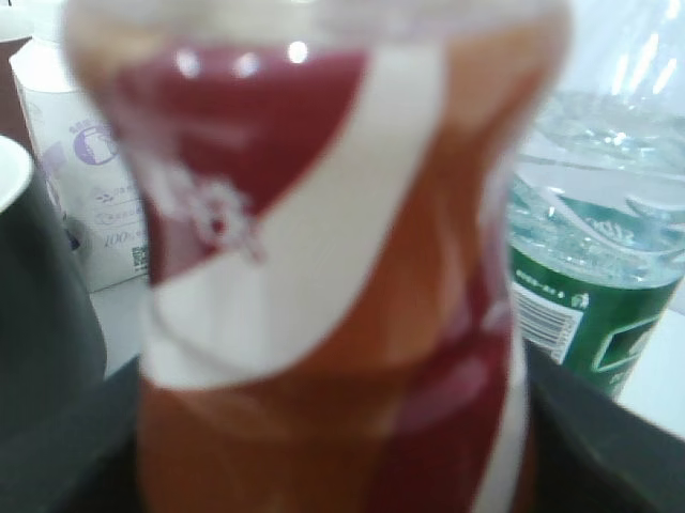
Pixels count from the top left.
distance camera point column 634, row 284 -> 5.4 in
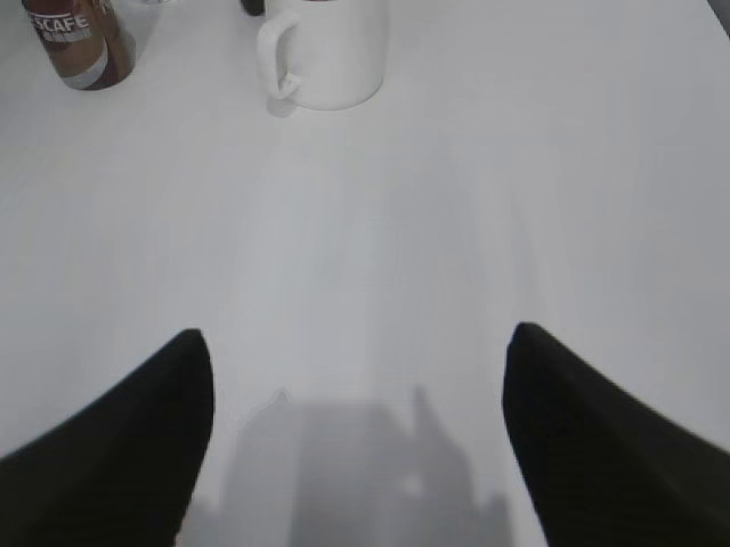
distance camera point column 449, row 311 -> 11.1 in
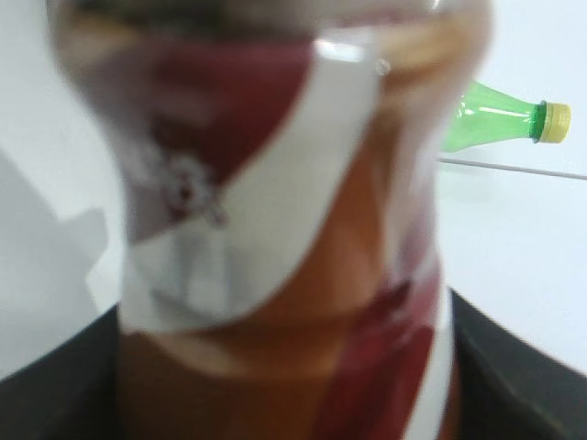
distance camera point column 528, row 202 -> 10.3 in
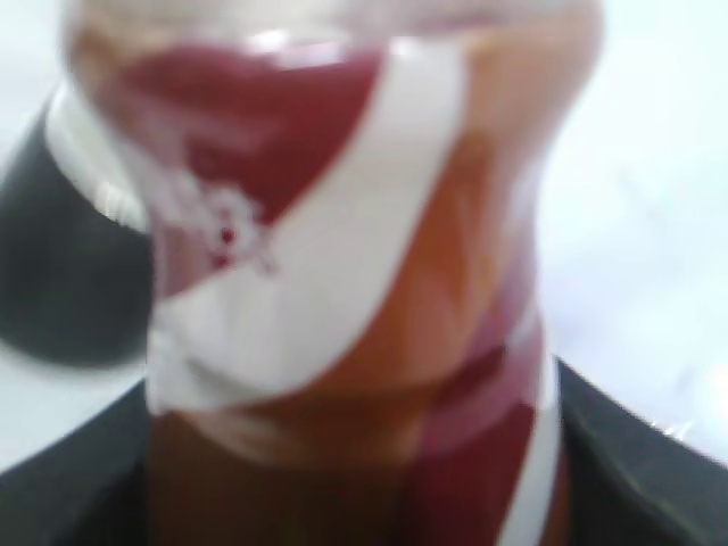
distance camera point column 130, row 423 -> 3.1 in
